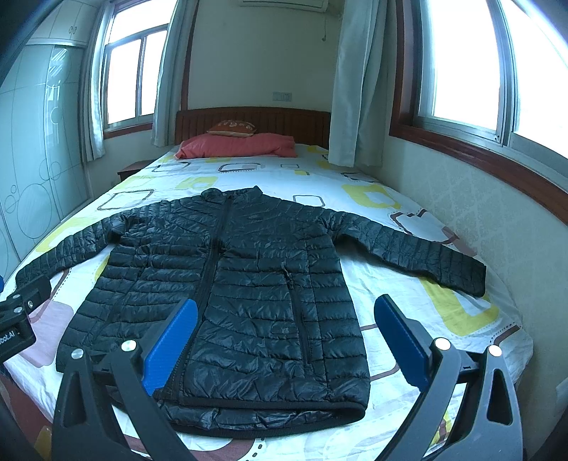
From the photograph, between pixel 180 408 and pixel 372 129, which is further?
pixel 372 129

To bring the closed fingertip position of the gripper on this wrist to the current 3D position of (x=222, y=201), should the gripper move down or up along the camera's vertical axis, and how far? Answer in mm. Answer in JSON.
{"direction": "up", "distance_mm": 155}

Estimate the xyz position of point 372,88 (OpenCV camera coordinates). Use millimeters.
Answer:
(453, -804, 878)

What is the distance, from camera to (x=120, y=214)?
500mm

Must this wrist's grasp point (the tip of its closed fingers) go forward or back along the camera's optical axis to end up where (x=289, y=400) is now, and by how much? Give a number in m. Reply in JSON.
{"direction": "forward", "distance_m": 0.073}

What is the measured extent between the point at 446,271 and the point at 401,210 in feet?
1.145

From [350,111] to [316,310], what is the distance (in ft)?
3.222

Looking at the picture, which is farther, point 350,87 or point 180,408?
point 350,87

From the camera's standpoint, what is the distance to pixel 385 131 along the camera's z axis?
98.5 centimetres

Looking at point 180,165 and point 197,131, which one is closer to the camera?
point 180,165

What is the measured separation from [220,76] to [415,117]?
167.1 centimetres

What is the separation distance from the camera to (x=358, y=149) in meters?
1.009

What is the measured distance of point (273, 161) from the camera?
49.68 inches

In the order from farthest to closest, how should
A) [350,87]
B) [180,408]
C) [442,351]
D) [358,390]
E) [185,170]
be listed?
[185,170] → [350,87] → [358,390] → [180,408] → [442,351]

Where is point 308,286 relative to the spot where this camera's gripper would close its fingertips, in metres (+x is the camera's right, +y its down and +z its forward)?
(0.038, 0.042, 0.241)

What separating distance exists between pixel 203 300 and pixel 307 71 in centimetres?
213.9

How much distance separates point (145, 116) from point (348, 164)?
2055 mm

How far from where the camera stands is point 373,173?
1135 mm

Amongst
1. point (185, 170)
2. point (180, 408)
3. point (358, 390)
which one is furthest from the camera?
point (185, 170)

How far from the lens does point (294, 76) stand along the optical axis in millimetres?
1612

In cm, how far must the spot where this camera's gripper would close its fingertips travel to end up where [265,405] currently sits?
16.5

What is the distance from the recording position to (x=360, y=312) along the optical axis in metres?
0.338

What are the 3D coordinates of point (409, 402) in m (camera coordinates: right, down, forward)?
(0.164, 0.214, 0.195)

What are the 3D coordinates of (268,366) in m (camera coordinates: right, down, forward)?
(-0.023, 0.158, 0.241)

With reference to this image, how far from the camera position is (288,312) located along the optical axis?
0.320 m

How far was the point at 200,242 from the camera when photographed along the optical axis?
441mm

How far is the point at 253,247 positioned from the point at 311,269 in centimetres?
13.0
